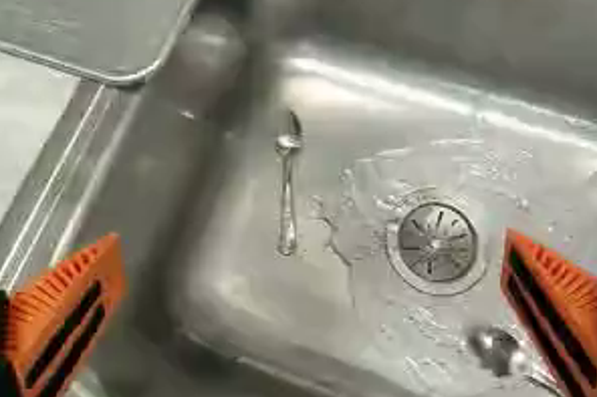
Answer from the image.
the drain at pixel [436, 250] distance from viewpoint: 51 cm
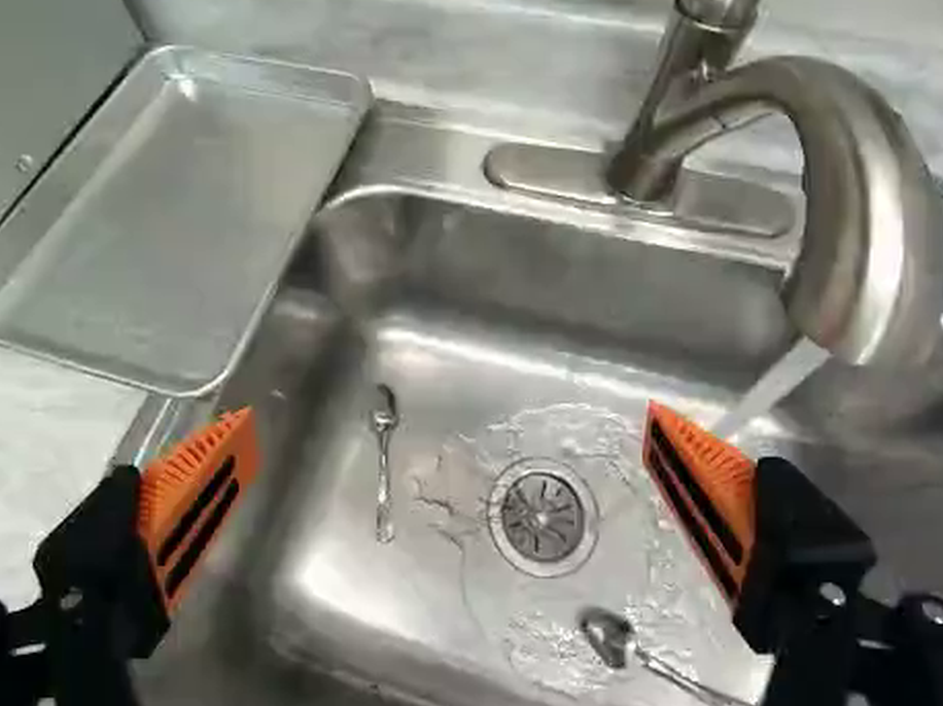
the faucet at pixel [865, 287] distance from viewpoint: 17 cm
